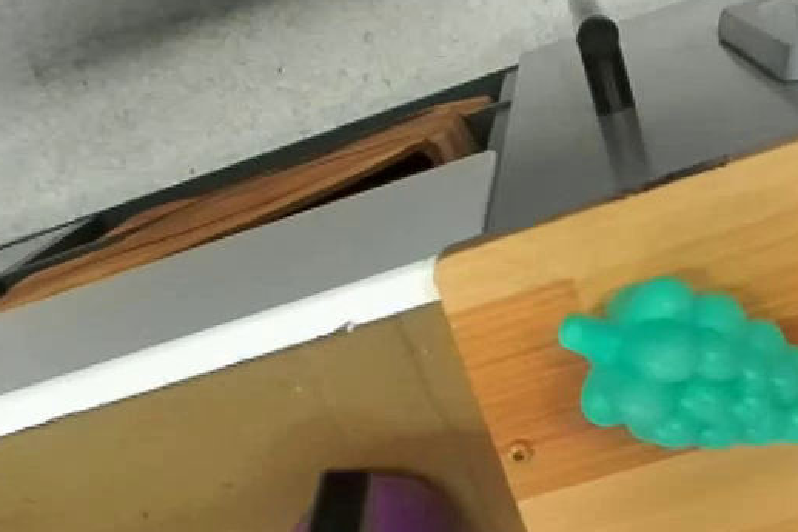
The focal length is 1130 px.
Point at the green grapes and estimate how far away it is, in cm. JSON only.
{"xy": [707, 366], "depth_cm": 27.7}
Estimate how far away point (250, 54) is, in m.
0.871
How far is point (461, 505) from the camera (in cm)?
44.7
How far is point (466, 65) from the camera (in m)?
0.864
